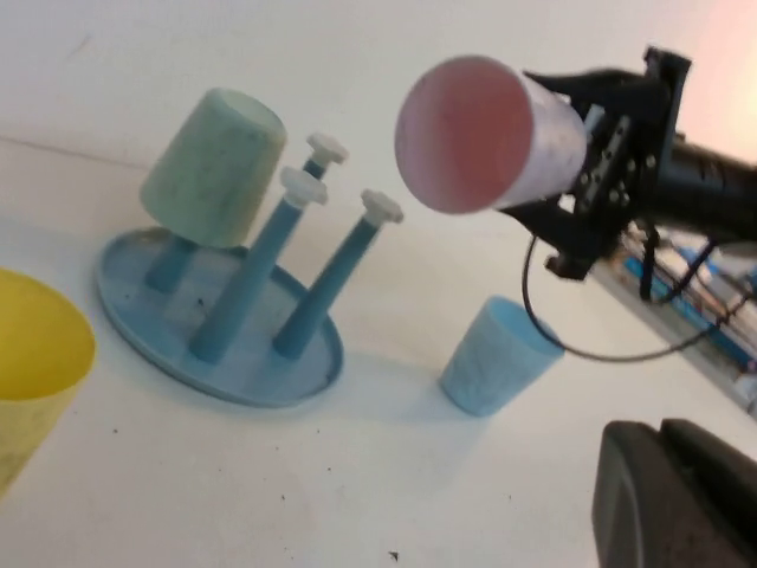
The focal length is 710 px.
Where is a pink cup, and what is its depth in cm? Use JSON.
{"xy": [487, 141], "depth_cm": 32.7}
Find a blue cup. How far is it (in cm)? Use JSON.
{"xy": [503, 354], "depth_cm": 58.3}
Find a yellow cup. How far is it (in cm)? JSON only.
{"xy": [45, 334], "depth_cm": 32.5}
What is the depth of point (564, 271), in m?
0.46
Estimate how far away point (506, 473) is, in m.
0.57
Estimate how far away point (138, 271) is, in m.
0.52
